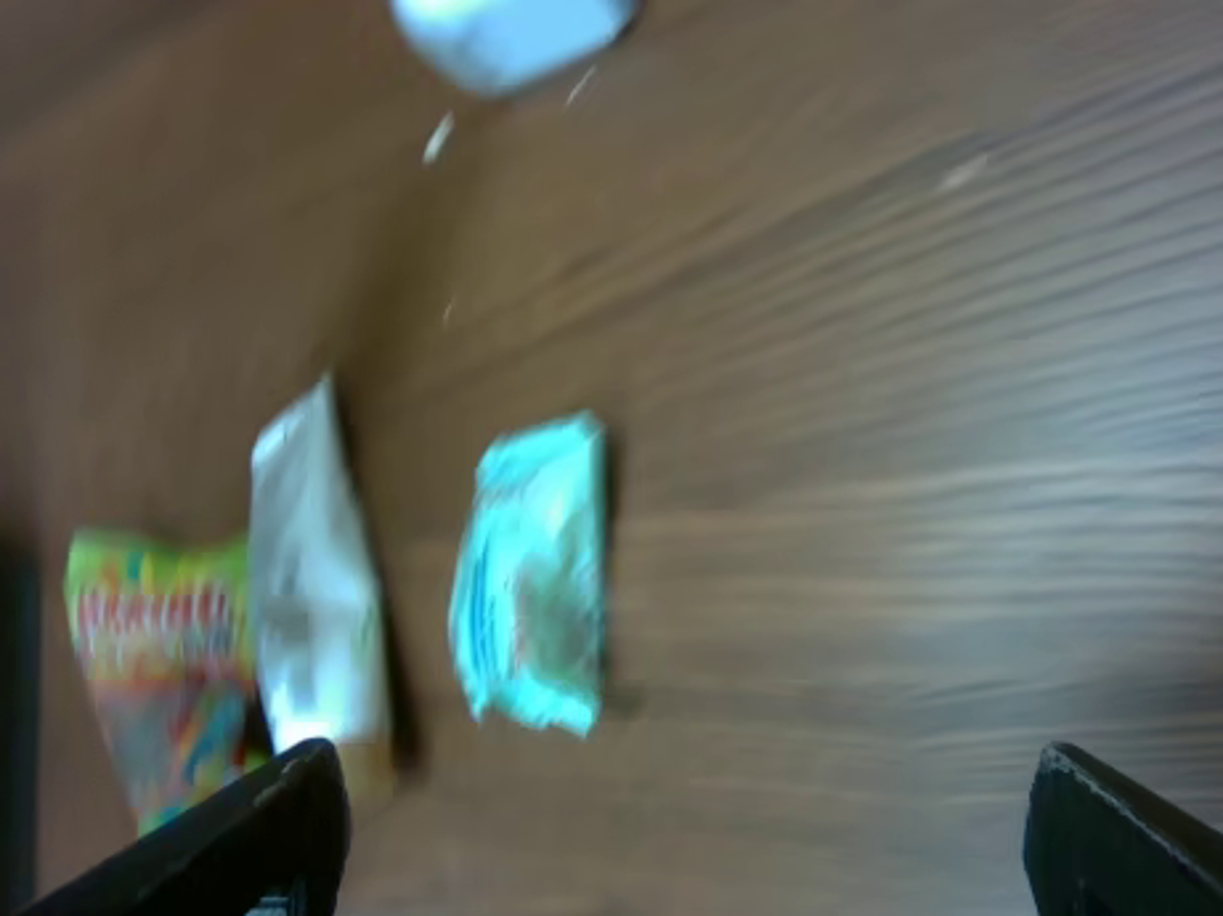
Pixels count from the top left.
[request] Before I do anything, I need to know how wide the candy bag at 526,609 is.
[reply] about 2.4 inches
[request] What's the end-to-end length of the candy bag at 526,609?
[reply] about 4.8 inches
